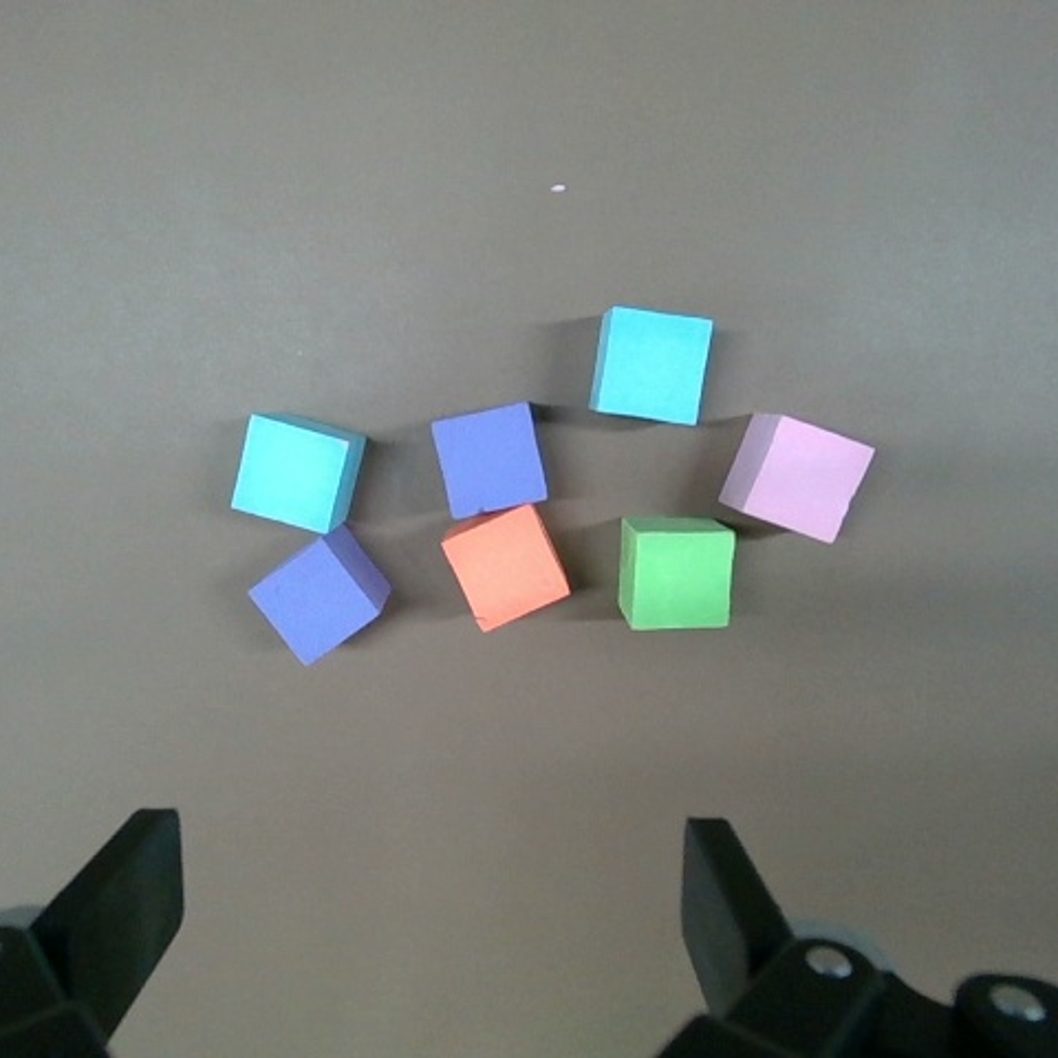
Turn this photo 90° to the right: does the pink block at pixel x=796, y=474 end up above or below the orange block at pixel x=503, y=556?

below

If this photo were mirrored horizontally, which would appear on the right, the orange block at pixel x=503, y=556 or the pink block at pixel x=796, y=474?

the orange block

